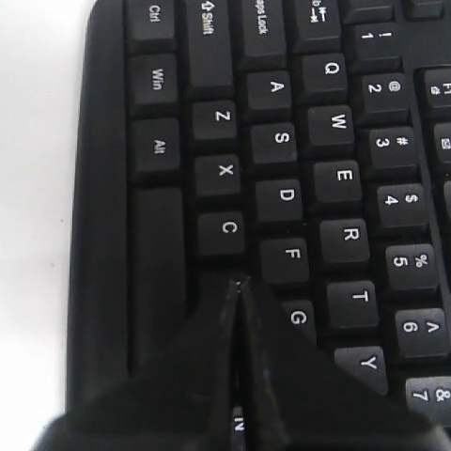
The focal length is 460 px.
[request] Is 2 inches more than the distance from the fingertips to the keyboard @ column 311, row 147?
[reply] No
